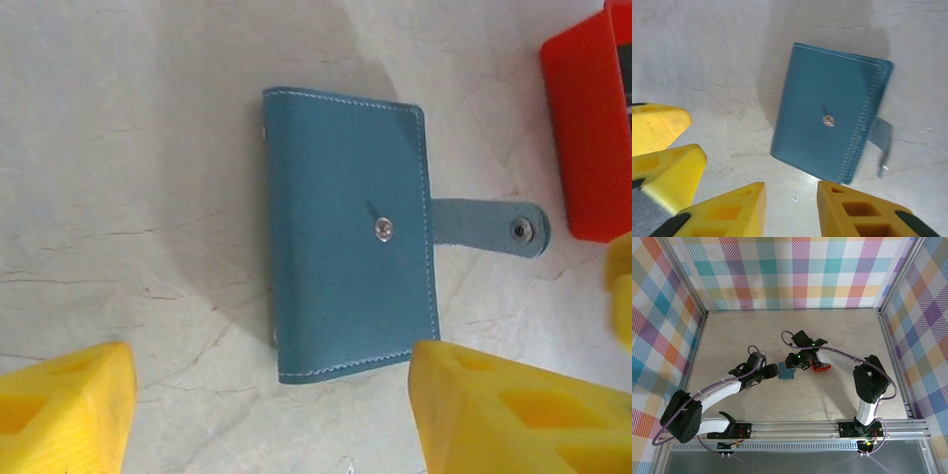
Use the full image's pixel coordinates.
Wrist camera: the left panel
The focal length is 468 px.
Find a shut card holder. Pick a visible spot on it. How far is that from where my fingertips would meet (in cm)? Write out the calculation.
Where the fingertips would meet: pixel (271, 366), depth ≈ 9.3 cm
Shut card holder: pixel (352, 232), depth ≈ 17.6 cm
Forward = object depth - fingertip depth = 17.6 - 9.3 = 8.3 cm
Right of the fingertips ≈ 3.1 cm
Down from the fingertips ≈ -1.9 cm
Distance = √(forward² + right² + down²) = √(8.3² + 3.1² + (-1.9)²) = 9.1 cm
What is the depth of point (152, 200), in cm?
15.8
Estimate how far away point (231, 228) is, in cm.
17.0
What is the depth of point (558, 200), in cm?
25.8
